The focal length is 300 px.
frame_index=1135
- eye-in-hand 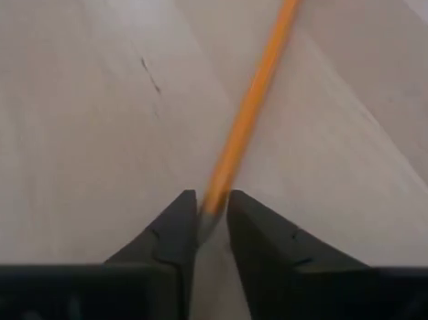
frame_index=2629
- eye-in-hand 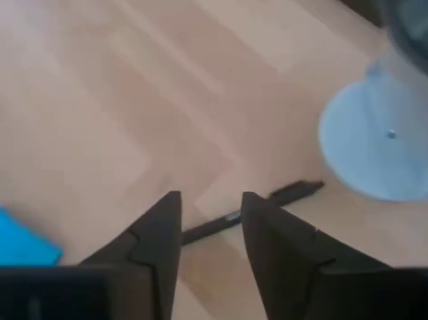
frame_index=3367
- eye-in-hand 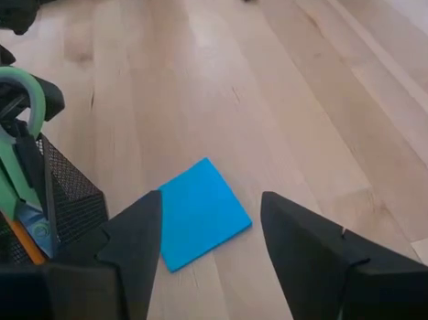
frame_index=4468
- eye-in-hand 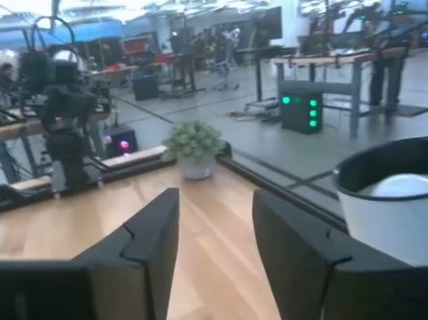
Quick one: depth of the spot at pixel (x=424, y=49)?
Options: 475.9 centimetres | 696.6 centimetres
475.9 centimetres

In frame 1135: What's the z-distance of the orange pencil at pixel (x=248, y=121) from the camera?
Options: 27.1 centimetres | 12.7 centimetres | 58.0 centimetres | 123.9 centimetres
12.7 centimetres

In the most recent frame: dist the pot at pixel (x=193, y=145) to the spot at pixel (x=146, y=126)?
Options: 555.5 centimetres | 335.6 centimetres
335.6 centimetres

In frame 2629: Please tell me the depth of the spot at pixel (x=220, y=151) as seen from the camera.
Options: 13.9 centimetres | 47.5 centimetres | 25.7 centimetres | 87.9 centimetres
25.7 centimetres

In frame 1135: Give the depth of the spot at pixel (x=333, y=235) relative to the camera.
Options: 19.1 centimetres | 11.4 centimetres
11.4 centimetres

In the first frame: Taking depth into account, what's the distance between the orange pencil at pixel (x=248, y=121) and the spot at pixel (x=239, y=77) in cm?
2.3 centimetres.

